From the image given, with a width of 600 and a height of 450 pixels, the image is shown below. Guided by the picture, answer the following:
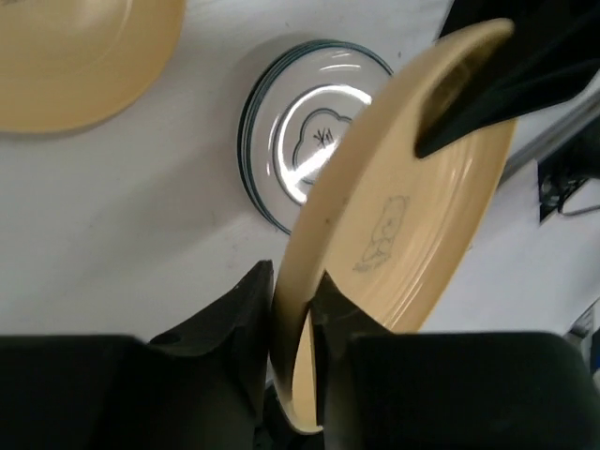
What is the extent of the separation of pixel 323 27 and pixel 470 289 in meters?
0.443

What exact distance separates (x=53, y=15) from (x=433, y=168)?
9.87 inches

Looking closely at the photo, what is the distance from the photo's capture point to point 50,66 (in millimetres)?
232

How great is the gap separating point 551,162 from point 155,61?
60.2 centimetres

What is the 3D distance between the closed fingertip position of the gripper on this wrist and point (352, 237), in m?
0.038

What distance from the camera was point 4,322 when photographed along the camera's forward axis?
0.873 ft

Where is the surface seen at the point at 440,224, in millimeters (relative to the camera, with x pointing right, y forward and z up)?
(88, 233, 4)

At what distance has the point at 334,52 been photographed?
1.021ft

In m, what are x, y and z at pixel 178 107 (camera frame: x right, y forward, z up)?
(-0.096, 0.283, 0.095)

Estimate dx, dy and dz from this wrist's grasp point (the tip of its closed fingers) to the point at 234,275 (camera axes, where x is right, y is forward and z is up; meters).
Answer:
(-0.059, 0.204, -0.027)

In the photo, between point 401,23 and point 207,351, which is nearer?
point 207,351

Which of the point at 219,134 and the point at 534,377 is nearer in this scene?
the point at 534,377

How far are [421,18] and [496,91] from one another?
0.920 ft

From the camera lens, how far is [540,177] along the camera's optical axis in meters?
0.582

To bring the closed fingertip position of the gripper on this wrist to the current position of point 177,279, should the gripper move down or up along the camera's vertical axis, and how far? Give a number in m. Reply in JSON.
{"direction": "down", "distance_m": 0.028}

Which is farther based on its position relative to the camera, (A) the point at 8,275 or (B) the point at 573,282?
(B) the point at 573,282

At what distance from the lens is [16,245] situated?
256 mm

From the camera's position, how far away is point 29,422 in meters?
0.029

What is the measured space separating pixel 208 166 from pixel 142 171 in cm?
5.2

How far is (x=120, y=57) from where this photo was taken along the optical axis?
246 millimetres

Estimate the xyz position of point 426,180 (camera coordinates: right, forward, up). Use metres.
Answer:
(0.068, 0.201, 0.027)

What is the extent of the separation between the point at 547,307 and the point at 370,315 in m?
0.719

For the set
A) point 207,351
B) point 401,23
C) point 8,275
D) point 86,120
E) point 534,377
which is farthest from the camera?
point 401,23

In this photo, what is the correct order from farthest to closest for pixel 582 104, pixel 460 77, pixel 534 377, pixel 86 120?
pixel 582 104 → pixel 86 120 → pixel 460 77 → pixel 534 377

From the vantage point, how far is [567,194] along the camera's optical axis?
0.635 meters

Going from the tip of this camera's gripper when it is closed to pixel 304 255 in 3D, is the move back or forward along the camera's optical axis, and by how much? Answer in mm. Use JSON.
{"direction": "back", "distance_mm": 43}

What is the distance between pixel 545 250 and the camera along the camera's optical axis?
667 mm
